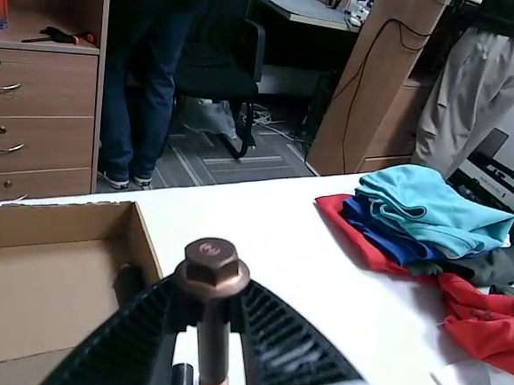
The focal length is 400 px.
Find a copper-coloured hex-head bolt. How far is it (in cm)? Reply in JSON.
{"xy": [210, 272], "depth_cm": 11.5}
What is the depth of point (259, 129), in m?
2.472
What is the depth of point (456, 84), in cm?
164.5
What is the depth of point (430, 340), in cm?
43.4
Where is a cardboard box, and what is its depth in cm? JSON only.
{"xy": [35, 268], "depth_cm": 37.1}
